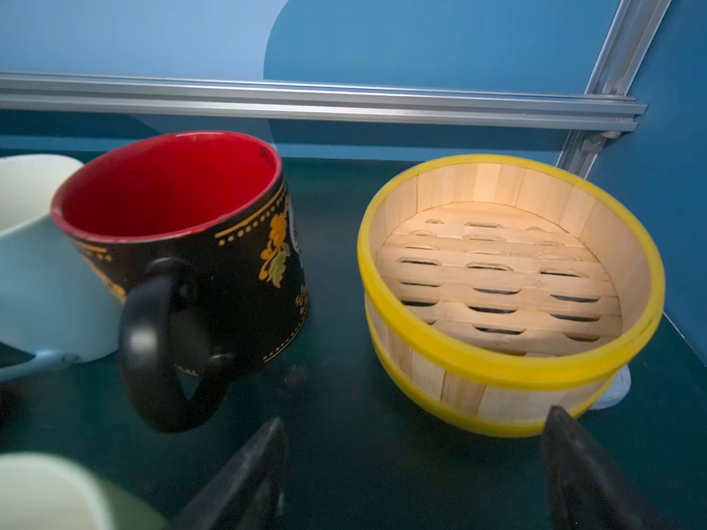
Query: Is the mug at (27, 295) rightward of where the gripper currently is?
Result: nope
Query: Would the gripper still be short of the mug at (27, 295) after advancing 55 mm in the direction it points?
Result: yep
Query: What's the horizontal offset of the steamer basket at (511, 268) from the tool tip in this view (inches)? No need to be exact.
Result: right: 3 in
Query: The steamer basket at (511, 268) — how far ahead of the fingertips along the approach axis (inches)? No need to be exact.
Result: 5 in
